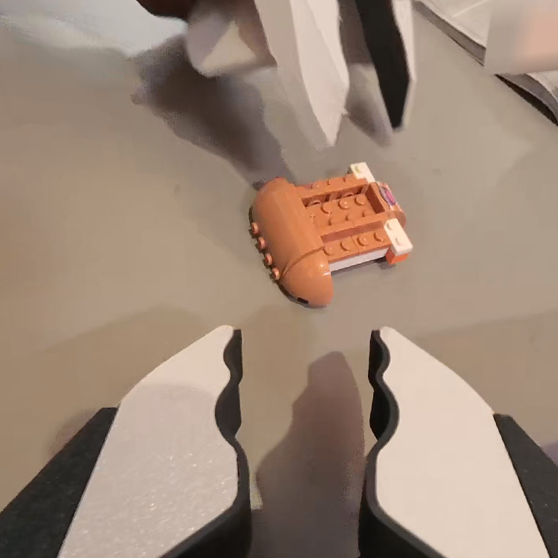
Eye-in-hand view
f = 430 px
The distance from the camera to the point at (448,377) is 99 mm.
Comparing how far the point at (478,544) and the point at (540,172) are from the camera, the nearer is the point at (478,544).
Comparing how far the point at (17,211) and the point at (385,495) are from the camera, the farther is the point at (17,211).
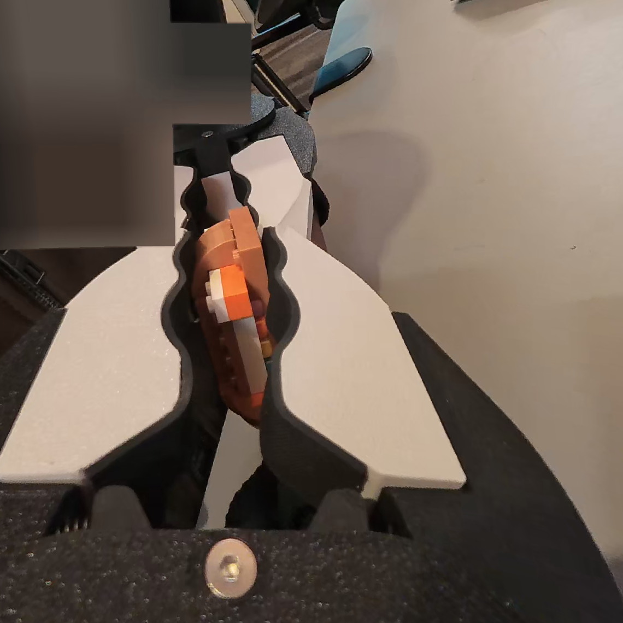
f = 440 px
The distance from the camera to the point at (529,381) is 198 mm.
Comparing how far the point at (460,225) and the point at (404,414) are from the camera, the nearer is the point at (404,414).
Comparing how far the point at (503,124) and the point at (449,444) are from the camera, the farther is the point at (503,124).
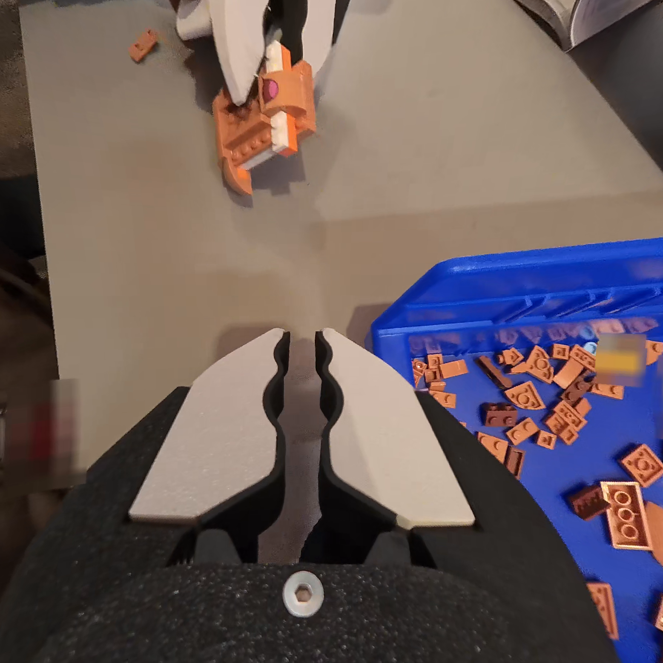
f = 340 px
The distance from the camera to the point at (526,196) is 236 mm.
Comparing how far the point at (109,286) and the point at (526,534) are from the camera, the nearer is the point at (526,534).
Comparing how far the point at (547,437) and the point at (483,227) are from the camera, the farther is the point at (483,227).
